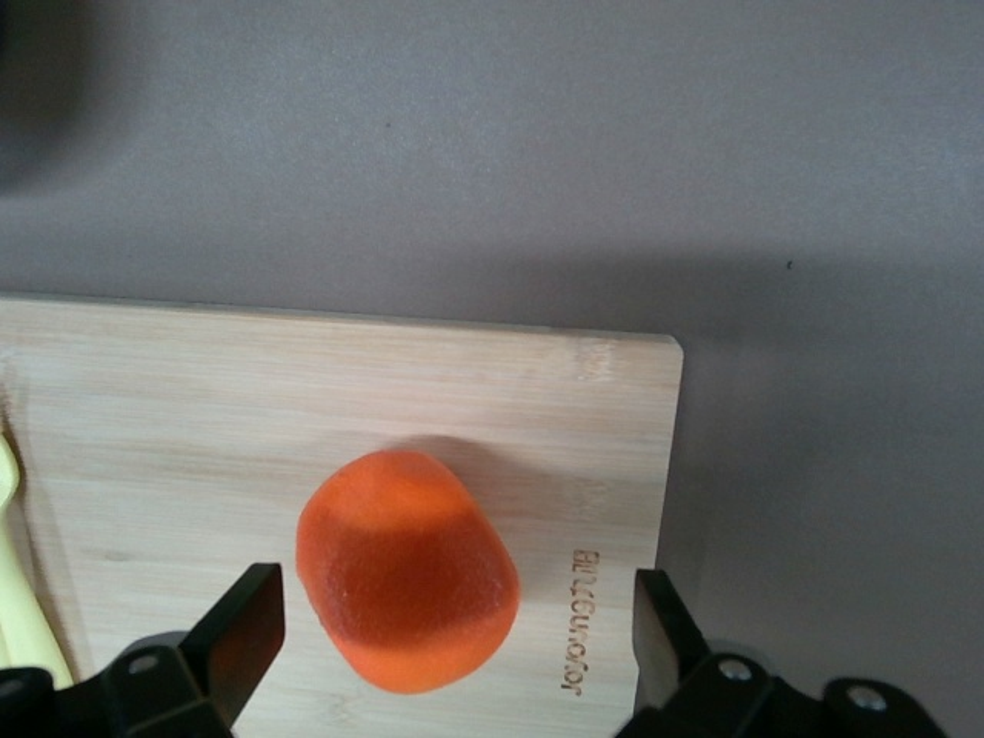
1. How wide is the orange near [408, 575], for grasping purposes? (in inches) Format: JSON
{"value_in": 2.2}
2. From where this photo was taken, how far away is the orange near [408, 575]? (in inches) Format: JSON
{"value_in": 6.6}
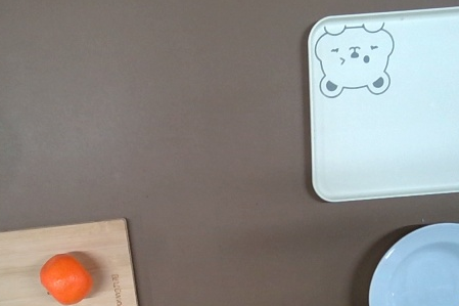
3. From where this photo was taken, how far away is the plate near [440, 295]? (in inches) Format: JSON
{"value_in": 24.8}
